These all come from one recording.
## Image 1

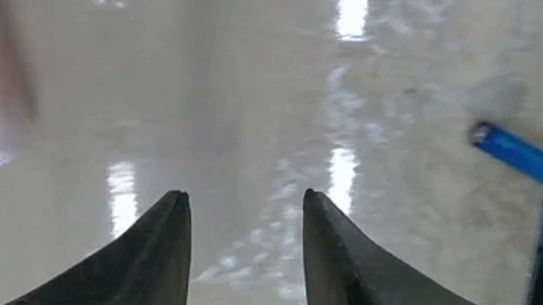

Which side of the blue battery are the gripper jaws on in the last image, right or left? left
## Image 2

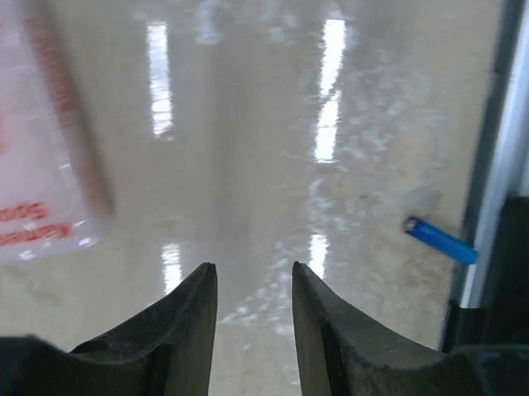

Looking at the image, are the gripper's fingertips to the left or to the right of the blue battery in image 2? left
